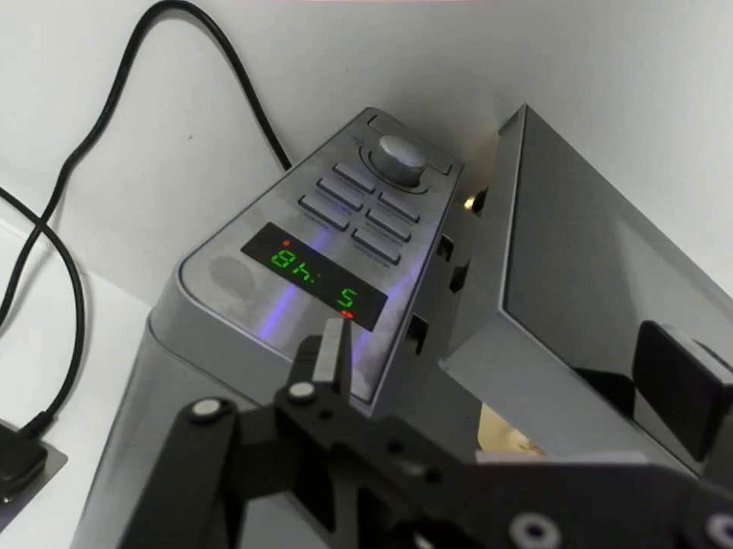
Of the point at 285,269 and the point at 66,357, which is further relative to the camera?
the point at 66,357

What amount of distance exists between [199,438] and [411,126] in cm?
31.1

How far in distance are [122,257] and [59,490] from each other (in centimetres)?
21.2

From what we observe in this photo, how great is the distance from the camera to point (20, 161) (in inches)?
19.46

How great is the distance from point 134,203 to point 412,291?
0.35 meters

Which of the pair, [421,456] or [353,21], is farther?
[353,21]

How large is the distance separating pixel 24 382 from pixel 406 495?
46.8 cm

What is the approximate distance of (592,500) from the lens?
0.253 ft

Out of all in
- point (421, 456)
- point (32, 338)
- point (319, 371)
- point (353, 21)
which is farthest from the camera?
point (32, 338)

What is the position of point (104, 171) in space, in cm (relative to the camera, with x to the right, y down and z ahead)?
(-23.0, -9.1, 47.1)

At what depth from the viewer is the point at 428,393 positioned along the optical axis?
0.23m

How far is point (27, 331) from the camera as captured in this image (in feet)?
1.55

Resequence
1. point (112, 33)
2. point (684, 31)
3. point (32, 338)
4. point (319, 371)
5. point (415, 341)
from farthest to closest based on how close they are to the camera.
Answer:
point (32, 338) → point (112, 33) → point (684, 31) → point (415, 341) → point (319, 371)

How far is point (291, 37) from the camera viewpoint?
366 millimetres

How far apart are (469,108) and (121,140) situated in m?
0.29

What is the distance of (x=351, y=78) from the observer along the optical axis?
368mm

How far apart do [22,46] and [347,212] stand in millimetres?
365

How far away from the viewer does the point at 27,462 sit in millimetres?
389

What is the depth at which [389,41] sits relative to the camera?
13.72 inches

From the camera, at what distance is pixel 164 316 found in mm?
169

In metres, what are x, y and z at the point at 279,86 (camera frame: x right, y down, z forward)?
(-0.063, -0.138, 0.385)

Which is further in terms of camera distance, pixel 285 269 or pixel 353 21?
pixel 353 21

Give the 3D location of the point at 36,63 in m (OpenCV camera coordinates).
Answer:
(-0.267, -0.172, 0.436)
